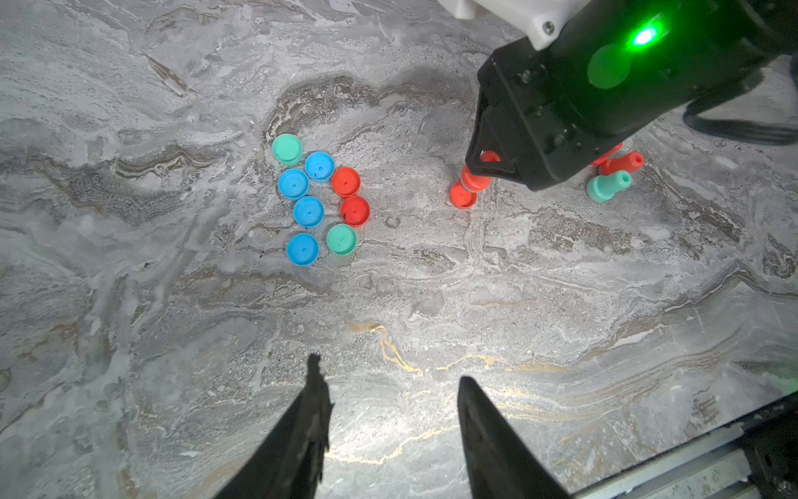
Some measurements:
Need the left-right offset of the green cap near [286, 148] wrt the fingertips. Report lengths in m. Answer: 0.097 to the left
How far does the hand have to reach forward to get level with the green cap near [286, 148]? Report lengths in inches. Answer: 7.9
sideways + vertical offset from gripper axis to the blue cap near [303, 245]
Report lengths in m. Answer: 0.076 to the left, then 0.027 down
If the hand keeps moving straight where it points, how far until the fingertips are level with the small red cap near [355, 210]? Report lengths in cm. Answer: 17.4
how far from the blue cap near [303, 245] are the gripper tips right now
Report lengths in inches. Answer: 6.6
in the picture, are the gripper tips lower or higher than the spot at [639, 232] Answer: lower
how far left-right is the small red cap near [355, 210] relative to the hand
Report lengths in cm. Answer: 3.4 to the left
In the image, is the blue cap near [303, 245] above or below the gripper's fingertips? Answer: above
